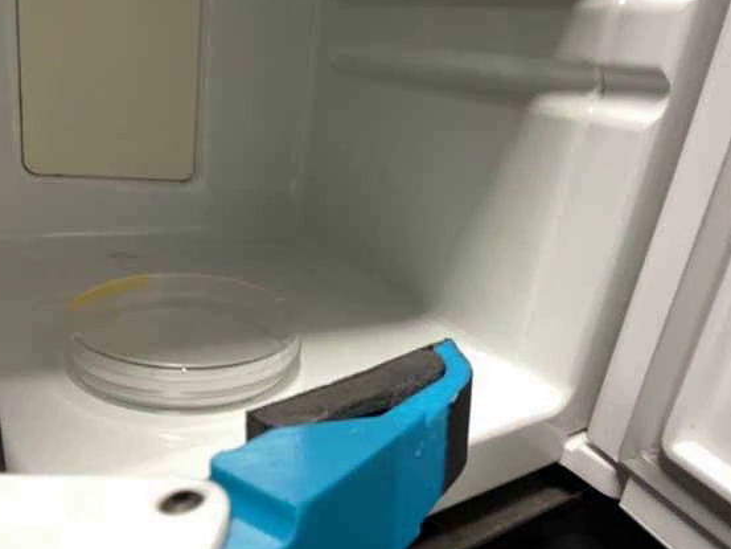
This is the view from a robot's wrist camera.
**Question:** Along the viewing direction, how far away is the point at <328, 187>? Round it. Tell me briefly.
**Answer:** The depth of the point at <328, 187> is 44 cm.

**Question:** How far away does the dish at pixel <184, 340> sit from the point where this was shot? Round it. Answer in a sentence.
**Answer:** The distance between the lens and the dish at pixel <184, 340> is 27 cm.

**Question:** Which one is deeper in the image, the point at <465, 155> or the point at <674, 187>? Answer in a sentence.
**Answer:** Between the point at <465, 155> and the point at <674, 187>, the one that lies farther from the camera is the point at <465, 155>.

**Question:** depth from camera for the point at <153, 193>
Round it. Answer in a sentence.
**Answer:** The point at <153, 193> lies at roughly 41 cm from the camera.

